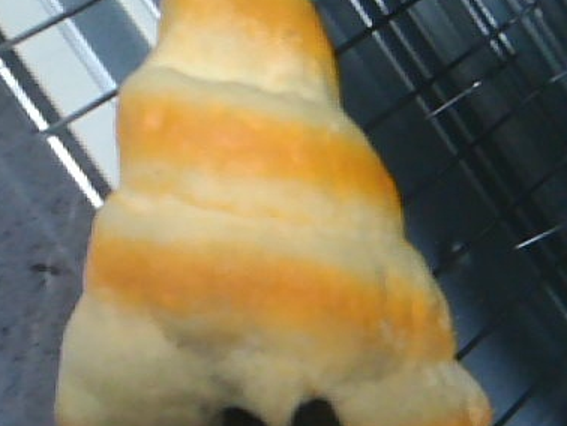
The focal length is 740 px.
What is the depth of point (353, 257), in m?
0.12
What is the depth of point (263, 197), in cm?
11.6
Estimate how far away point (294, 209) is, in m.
0.12
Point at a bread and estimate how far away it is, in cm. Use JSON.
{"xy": [257, 281], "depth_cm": 11.0}
